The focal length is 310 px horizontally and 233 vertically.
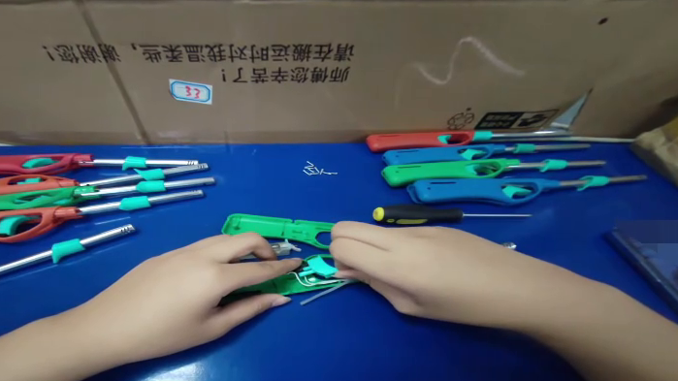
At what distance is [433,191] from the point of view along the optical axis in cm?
34.4

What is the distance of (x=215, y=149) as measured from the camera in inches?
15.81

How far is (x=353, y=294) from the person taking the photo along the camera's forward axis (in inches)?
9.08

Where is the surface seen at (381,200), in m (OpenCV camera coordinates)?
(0.043, 0.016, 0.354)

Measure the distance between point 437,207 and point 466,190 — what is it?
1.90 inches

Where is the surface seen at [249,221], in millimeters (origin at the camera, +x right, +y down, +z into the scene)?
(-84, 37, 286)

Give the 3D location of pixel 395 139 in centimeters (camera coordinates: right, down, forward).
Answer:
(6.3, -7.7, 43.2)

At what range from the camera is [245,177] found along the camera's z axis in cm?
35.1

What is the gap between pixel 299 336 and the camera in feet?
0.703

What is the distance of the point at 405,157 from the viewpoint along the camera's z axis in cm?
39.9

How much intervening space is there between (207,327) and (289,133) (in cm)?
32.7

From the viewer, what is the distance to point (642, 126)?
523 millimetres

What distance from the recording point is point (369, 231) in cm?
20.4

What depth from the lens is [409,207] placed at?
314 millimetres

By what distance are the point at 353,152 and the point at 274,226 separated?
18.6 centimetres
